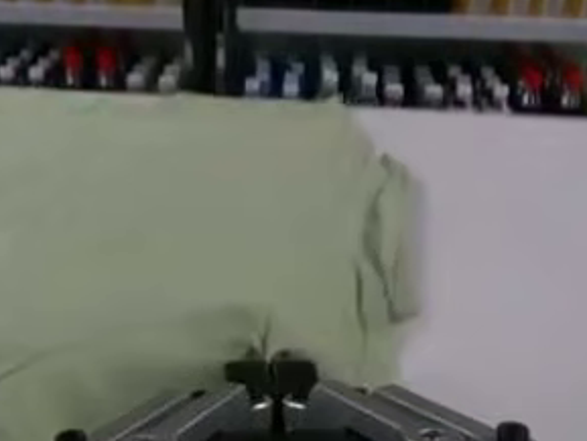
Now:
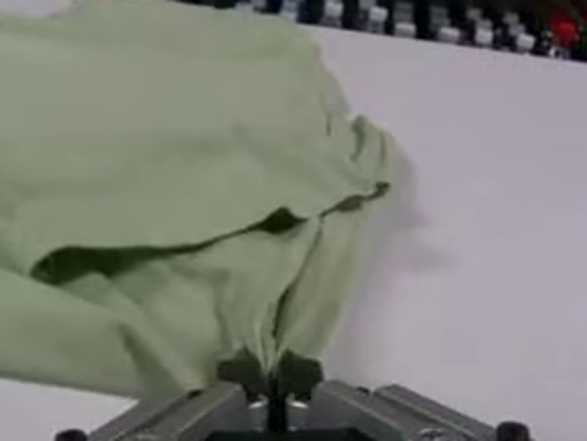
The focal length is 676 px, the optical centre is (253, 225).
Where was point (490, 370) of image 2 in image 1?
[454, 328]
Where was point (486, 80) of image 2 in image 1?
[452, 137]
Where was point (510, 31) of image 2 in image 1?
[487, 83]
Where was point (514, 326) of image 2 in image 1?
[470, 301]
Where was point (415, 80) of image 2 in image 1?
[398, 142]
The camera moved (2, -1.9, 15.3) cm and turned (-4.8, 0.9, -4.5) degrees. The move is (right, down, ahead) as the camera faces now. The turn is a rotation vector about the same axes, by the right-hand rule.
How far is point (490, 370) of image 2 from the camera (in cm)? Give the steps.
In image 1: (454, 328)
Lens distortion: small
With the camera's turn undone = (454, 328) rotated by (4.8, -0.9, 4.5) degrees = (434, 285)
Disparity in y = 285 - 370 = -85 px
Pixels from centre = 285 - 225 = 60 px
Depth = (focal length * move down - pixels from centre * move ahead) / disparity = (676 * (-1.9) - 60 * 15.3) / (-85) = (-1284.4 - 918) / (-85) = -2202.4 / (-85) = 25.9 cm
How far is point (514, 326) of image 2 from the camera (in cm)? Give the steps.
In image 1: (470, 301)
Lens distortion: small
With the camera's turn undone = (470, 301) rotated by (4.8, -0.9, 4.5) degrees = (453, 260)
Disparity in y = 260 - 326 = -66 px
Pixels from centre = 260 - 225 = 35 px
Depth = (focal length * move down - pixels from centre * move ahead) / disparity = (676 * (-1.9) - 35 * 15.3) / (-66) = (-1284.4 - 535.5) / (-66) = -1819.9 / (-66) = 27.6 cm
